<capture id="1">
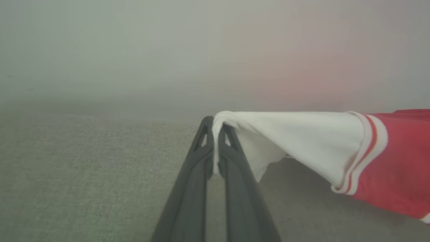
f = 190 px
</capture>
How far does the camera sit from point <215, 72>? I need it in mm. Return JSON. {"result_mm": 317}
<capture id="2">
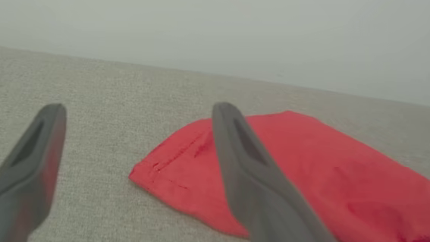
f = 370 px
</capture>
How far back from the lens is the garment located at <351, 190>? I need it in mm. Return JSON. {"result_mm": 296}
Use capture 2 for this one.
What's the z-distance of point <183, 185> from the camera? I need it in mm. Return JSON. {"result_mm": 272}
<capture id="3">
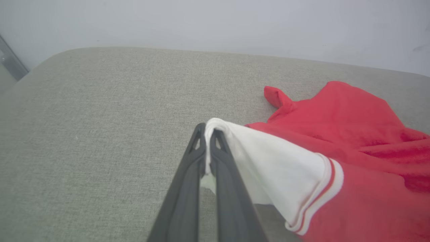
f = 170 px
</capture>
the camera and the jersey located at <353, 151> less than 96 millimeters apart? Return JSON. {"result": false}
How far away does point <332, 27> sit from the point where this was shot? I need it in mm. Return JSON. {"result_mm": 496}
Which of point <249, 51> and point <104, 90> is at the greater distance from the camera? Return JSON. {"result": "point <249, 51>"}
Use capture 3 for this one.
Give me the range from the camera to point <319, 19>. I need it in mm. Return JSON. {"result_mm": 479}
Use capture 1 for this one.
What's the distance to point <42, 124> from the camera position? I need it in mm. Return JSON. {"result_mm": 216}
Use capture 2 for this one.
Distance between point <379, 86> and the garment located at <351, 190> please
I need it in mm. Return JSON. {"result_mm": 485}
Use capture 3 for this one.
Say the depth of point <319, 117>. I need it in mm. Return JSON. {"result_mm": 227}
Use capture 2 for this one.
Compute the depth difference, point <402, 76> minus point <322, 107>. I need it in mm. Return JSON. {"result_mm": 265}
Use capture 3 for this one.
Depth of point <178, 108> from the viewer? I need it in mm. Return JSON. {"result_mm": 248}
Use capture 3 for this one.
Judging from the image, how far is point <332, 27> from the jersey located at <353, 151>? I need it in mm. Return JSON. {"result_mm": 495}
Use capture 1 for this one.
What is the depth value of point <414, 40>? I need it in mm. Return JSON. {"result_mm": 255}
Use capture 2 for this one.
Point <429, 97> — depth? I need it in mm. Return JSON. {"result_mm": 755}
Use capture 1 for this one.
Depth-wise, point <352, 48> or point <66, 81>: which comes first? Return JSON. {"result": "point <352, 48>"}
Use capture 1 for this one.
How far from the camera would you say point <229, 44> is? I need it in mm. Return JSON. {"result_mm": 280}
